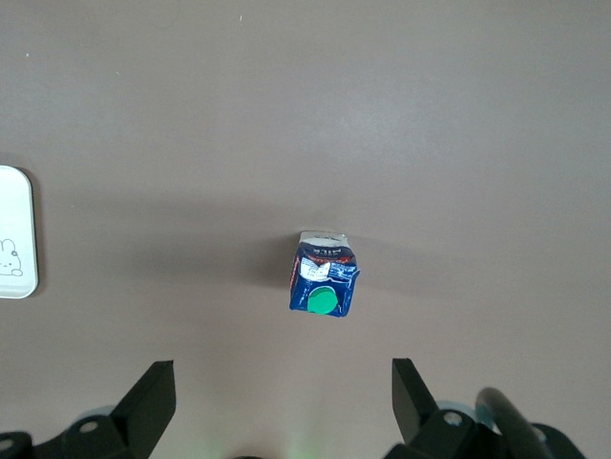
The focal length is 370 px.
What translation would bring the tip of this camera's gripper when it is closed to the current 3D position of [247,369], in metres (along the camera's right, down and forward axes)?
(-0.096, 0.185, 0.488)

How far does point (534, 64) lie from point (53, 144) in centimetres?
75.0

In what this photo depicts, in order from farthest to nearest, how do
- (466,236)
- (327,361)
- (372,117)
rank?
(327,361), (466,236), (372,117)

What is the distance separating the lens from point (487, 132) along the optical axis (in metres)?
0.57

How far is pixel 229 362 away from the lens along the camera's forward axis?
0.65 meters

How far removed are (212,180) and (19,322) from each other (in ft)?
1.40

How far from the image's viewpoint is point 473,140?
573 millimetres

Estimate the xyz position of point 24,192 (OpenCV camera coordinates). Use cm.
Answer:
(-45.4, -6.1, 58.6)

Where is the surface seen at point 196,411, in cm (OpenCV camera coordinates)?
(-20.4, 32.9, 66.9)

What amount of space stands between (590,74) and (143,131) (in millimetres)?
688

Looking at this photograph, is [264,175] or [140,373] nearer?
[264,175]

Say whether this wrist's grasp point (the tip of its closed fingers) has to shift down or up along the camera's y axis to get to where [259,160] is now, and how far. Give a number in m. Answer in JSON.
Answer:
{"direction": "up", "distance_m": 0.171}

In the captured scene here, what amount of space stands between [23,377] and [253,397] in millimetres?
413

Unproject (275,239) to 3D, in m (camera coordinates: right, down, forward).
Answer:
(-0.053, 0.014, 0.606)

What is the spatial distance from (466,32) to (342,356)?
552 millimetres

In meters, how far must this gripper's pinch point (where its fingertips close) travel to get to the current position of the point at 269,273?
0.46

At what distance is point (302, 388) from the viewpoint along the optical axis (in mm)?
659

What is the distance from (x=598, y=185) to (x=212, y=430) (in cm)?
78.4

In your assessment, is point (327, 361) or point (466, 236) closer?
point (466, 236)

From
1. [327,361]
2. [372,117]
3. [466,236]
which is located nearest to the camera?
[372,117]

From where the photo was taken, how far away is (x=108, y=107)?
56.6cm

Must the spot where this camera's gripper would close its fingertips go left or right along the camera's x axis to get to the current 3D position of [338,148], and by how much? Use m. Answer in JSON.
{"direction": "right", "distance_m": 0.059}

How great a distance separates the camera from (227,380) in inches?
25.83

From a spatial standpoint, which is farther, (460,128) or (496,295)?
(496,295)

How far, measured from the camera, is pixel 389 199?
1.943 feet

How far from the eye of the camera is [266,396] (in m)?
0.66

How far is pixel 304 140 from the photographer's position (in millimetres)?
575
